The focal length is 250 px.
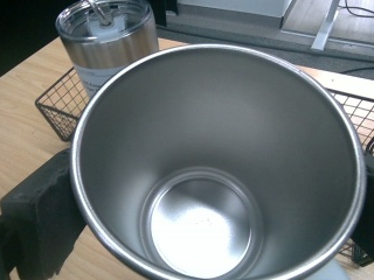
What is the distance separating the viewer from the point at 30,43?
834mm

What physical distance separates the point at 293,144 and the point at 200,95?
0.039 meters

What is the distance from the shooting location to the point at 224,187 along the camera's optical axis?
4.65 inches

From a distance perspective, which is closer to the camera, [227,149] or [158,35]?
[227,149]

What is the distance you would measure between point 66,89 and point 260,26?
1651 mm

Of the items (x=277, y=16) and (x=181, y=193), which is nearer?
(x=181, y=193)

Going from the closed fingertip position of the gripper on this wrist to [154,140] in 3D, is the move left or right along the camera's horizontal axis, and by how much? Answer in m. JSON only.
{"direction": "left", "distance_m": 0.021}

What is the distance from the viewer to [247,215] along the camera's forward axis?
0.109 m

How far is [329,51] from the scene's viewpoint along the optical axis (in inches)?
59.21

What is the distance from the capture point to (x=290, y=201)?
3.63 inches

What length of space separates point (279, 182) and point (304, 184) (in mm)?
11

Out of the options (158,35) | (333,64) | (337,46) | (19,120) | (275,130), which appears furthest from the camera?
(158,35)

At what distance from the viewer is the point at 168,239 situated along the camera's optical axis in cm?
10.4

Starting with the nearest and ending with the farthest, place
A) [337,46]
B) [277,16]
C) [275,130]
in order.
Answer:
[275,130] < [337,46] < [277,16]

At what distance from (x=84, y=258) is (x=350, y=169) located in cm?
26.3

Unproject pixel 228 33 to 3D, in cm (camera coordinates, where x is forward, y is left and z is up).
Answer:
(173.3, -28.4, 73.2)

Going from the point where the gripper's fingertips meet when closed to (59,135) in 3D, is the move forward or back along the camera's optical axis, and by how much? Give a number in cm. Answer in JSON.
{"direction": "forward", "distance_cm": 22.3}

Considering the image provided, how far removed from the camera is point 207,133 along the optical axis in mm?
108

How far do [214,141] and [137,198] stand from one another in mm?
40

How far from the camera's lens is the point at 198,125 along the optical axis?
10.5 centimetres

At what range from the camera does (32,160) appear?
0.341m

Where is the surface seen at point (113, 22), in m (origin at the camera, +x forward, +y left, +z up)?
(0.226, 0.065, 0.105)

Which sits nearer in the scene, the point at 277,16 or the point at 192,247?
the point at 192,247

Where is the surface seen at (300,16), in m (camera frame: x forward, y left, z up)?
(1.727, -0.779, 0.843)

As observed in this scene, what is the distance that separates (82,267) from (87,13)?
245 millimetres

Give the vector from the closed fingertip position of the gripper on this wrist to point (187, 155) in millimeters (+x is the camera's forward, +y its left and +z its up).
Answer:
(2, 8, 1)

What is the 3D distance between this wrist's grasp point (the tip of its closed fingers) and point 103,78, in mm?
158
